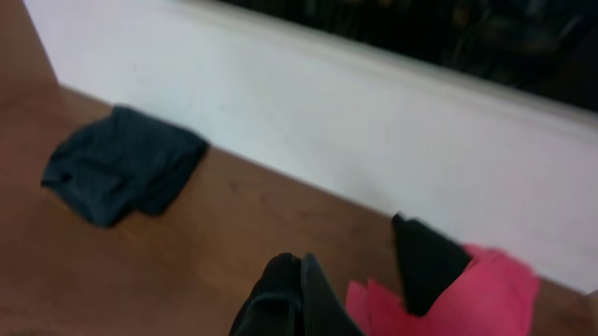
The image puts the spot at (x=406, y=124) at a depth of 616 mm.
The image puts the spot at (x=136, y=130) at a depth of 774 mm.
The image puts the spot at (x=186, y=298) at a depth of 68 mm.
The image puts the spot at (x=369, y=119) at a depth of 641 mm.
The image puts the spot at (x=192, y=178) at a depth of 787 mm.
